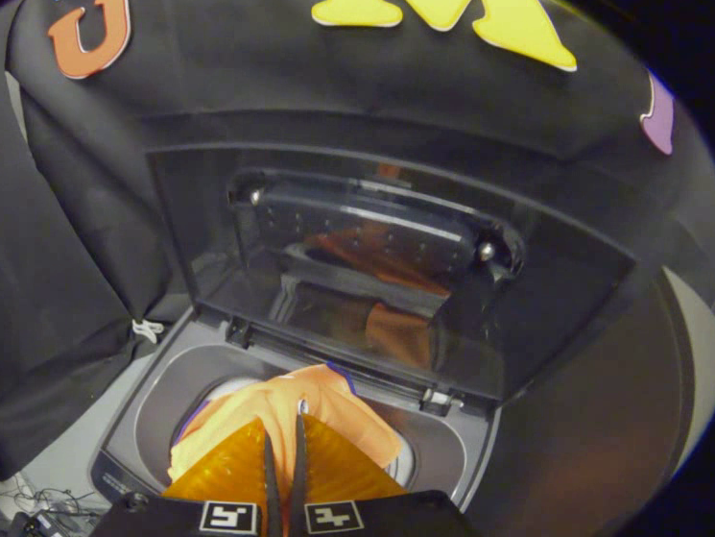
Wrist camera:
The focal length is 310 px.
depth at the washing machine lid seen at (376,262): 21.1 cm
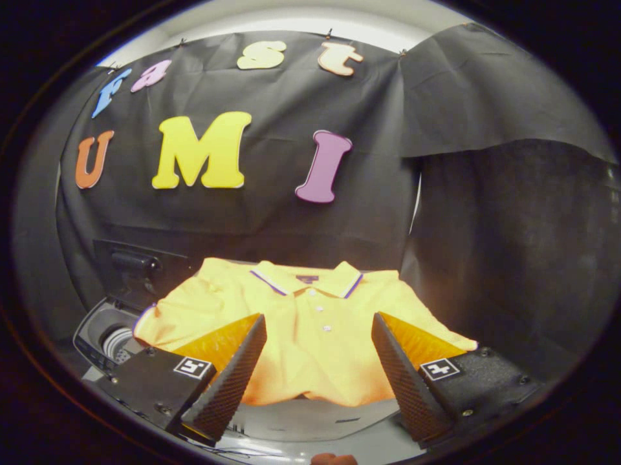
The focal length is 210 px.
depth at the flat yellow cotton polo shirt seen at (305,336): 16.8 cm
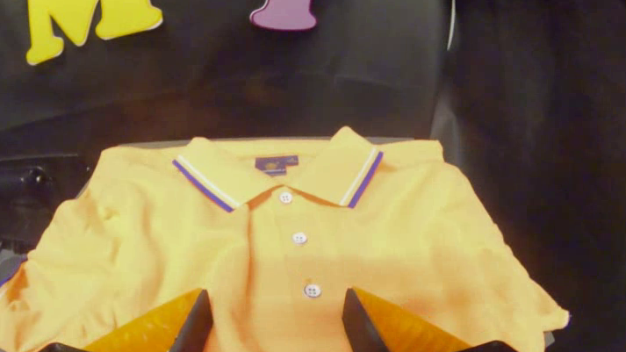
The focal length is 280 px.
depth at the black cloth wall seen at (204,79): 53.9 cm
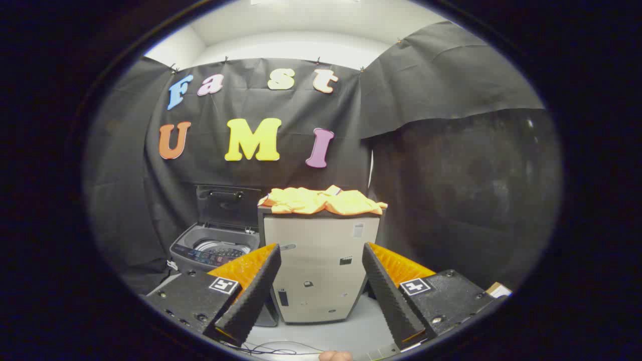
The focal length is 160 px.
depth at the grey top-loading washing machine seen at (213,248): 55.5 cm
